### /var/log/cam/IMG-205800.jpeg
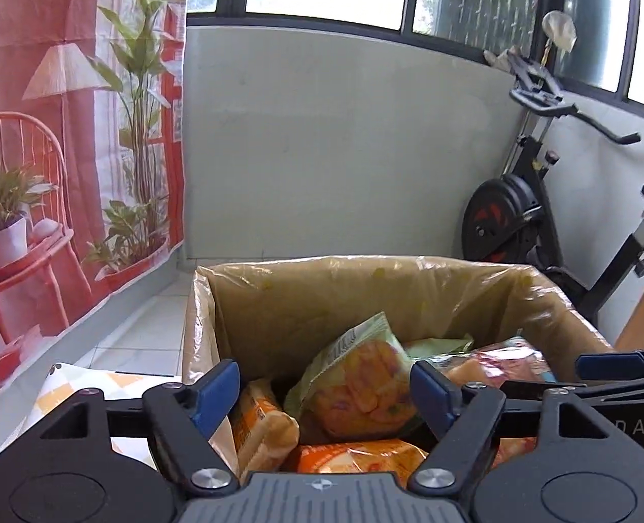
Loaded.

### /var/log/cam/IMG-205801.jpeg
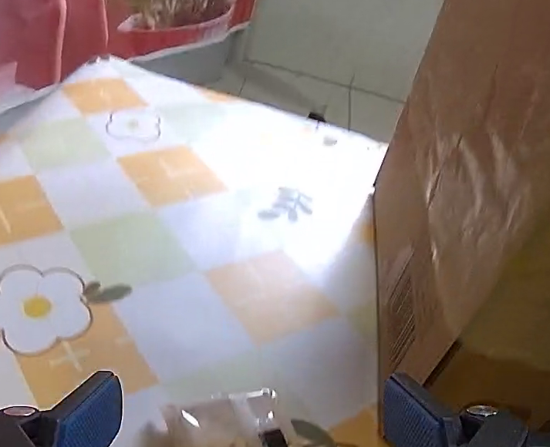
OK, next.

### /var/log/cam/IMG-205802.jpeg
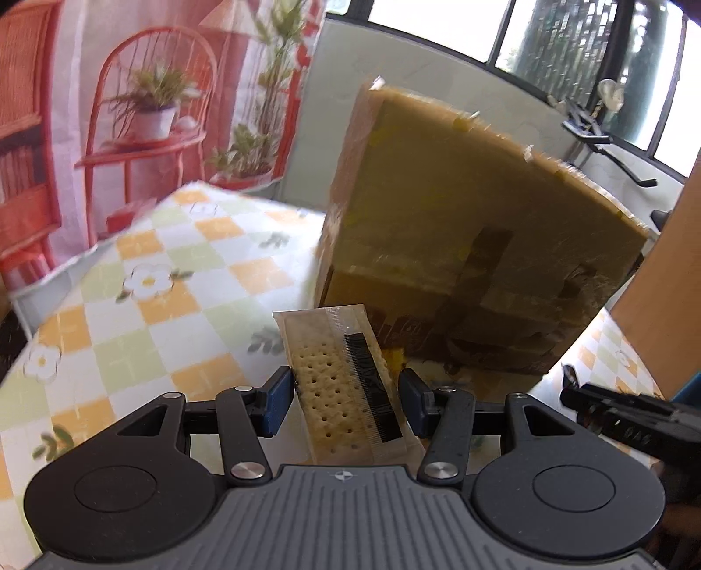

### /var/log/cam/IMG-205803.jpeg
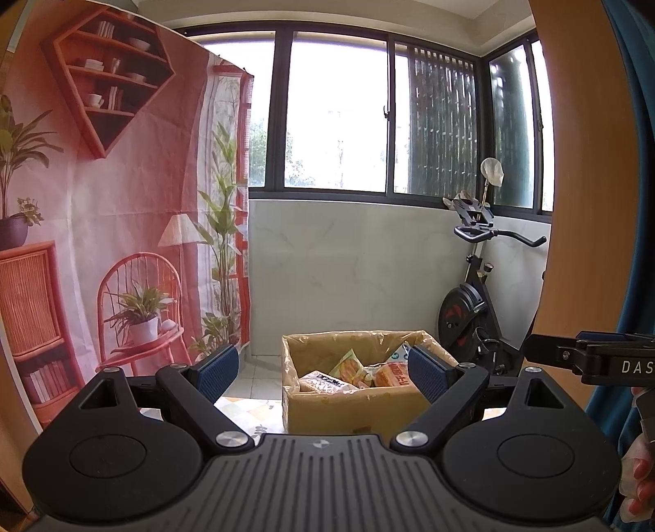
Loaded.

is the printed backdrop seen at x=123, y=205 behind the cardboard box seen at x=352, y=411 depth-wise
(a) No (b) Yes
b
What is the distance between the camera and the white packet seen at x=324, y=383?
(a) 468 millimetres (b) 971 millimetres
a
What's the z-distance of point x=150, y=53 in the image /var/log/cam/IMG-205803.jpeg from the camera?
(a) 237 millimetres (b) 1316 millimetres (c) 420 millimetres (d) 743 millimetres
d
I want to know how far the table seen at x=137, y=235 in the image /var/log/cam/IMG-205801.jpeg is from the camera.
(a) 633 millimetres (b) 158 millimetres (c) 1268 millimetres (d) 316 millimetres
d
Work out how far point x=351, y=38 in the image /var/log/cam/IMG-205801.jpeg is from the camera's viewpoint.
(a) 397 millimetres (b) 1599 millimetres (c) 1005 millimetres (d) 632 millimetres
b
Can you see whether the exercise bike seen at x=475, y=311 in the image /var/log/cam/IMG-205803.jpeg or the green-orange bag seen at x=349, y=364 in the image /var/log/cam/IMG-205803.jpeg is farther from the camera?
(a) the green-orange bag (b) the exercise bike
b
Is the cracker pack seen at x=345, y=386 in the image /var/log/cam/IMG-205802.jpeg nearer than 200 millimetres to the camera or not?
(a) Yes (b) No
a
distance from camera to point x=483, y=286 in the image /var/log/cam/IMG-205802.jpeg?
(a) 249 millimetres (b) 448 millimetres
a
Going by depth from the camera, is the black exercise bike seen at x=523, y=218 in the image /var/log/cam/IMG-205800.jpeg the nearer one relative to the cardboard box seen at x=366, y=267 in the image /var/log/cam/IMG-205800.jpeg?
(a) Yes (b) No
b
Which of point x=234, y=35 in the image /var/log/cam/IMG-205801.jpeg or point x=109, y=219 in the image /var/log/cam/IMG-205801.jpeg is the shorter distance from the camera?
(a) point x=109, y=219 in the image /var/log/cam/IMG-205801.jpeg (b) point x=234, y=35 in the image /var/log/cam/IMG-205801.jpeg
a
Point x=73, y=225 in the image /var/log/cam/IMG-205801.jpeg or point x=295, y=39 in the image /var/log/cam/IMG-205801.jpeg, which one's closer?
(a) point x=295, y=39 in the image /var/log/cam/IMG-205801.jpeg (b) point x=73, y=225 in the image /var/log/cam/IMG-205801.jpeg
b
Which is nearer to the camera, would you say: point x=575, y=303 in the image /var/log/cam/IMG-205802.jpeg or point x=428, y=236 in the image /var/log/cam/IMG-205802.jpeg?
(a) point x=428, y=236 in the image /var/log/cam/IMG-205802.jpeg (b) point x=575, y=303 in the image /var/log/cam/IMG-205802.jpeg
a
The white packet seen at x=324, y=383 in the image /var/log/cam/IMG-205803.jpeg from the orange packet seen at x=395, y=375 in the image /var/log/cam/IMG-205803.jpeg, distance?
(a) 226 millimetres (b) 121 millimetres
b
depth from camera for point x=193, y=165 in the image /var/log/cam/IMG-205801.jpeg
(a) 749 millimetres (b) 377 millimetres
b
